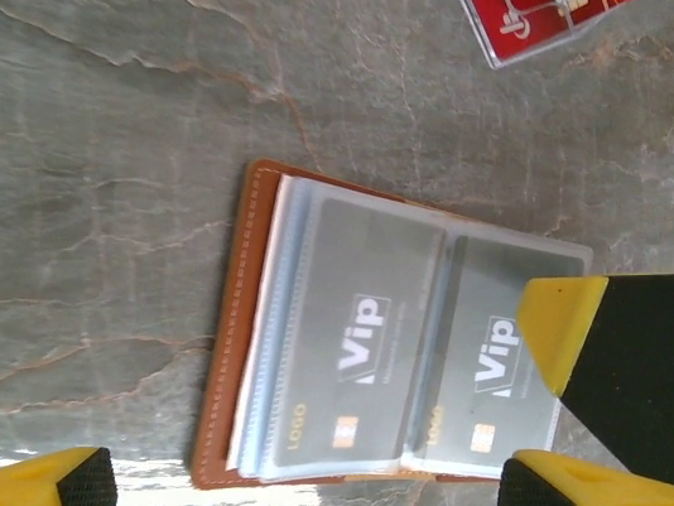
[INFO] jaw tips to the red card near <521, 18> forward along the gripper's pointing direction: 13 centimeters
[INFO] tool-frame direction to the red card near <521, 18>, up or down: up
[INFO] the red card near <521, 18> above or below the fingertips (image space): above
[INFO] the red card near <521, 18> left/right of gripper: right
